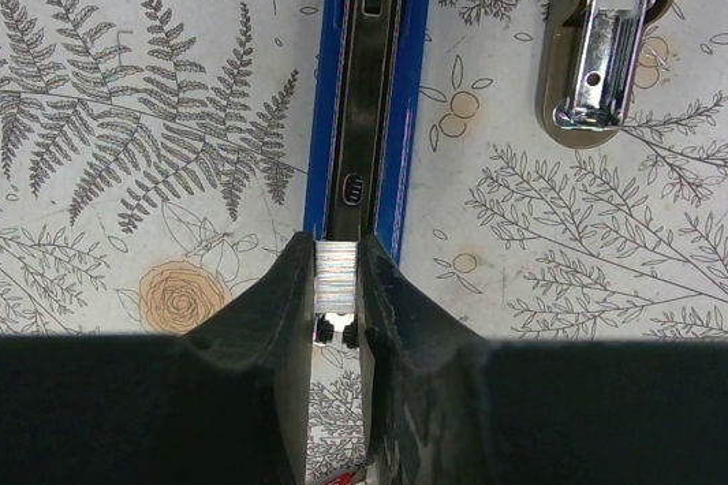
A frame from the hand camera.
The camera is 18 centimeters above the tabletop.
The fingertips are 5 centimeters off the tabletop.
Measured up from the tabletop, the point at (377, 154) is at 4 centimeters.
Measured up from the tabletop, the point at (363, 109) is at 4 centimeters.
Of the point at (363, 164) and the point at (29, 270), the point at (363, 164) is higher.
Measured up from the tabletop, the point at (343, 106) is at 4 centimeters.
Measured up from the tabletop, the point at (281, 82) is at 0 centimeters.
